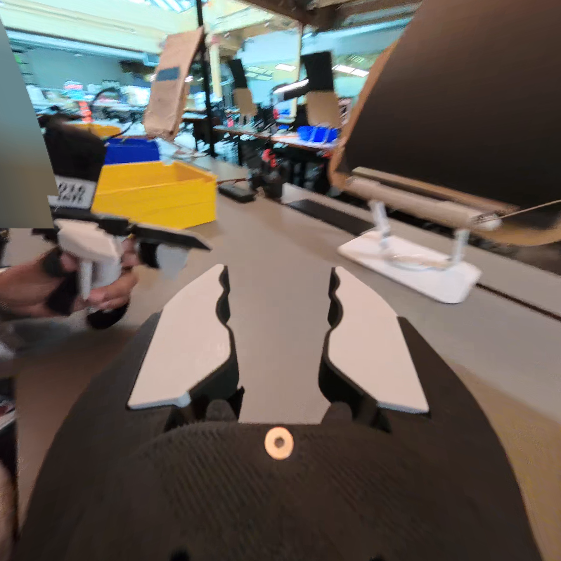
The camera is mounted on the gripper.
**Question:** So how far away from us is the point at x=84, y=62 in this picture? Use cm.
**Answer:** 446.2 cm

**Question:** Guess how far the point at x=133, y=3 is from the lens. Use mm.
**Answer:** 4408 mm

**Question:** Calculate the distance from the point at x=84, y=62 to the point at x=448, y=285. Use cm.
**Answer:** 705.6 cm

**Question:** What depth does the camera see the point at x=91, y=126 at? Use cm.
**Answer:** 88.7 cm

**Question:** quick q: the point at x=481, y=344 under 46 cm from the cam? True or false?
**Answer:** True

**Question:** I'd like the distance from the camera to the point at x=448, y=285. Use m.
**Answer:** 0.401 m

